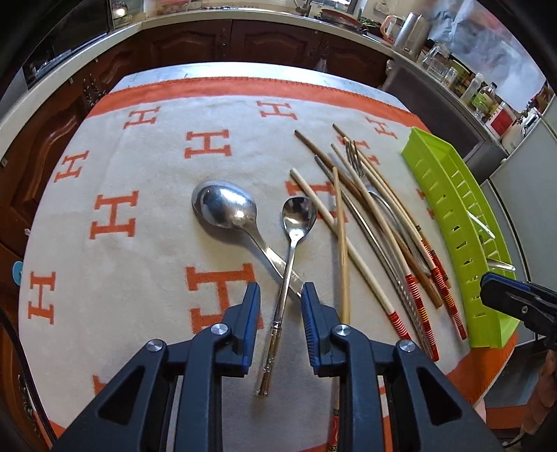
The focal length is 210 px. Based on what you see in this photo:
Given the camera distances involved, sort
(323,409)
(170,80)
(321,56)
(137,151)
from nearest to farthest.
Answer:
(323,409), (137,151), (170,80), (321,56)

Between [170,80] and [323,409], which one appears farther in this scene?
[170,80]

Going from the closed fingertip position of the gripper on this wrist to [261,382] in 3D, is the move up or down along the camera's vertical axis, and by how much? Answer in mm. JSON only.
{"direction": "down", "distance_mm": 55}

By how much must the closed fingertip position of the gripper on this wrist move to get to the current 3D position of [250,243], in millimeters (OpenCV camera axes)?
(-19, -29, 22)

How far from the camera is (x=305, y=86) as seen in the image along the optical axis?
0.983ft

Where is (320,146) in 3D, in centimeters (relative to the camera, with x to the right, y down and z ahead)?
(4.8, -10.0, 22.1)

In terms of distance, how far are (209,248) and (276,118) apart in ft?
0.593

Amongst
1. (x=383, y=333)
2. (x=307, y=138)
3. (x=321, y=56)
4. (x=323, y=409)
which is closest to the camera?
(x=323, y=409)

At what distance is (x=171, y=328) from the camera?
11.5 centimetres

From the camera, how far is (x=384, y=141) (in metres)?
0.263

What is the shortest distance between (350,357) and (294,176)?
0.159 m

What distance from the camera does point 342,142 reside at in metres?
0.234

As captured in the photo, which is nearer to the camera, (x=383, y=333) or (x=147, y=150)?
(x=383, y=333)

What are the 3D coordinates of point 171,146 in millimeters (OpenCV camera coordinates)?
(-105, -89, 182)

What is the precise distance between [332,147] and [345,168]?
0.029 metres

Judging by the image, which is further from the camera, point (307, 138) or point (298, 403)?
point (307, 138)

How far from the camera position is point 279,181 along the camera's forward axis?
18.4 cm

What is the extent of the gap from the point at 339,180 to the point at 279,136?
3.16 inches

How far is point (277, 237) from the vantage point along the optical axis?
0.159 m

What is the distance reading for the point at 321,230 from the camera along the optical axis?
0.170 meters

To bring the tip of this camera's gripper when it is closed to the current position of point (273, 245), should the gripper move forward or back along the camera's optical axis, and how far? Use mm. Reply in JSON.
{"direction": "forward", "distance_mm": 25}

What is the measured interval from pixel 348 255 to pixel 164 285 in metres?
0.139

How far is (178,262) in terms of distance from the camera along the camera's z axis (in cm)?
13.5

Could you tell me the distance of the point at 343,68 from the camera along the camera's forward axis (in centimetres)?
71.7

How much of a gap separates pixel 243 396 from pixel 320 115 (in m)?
0.315

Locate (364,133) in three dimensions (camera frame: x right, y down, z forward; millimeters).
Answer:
(123, -145, 260)

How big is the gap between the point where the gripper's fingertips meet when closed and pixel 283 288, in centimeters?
0.7
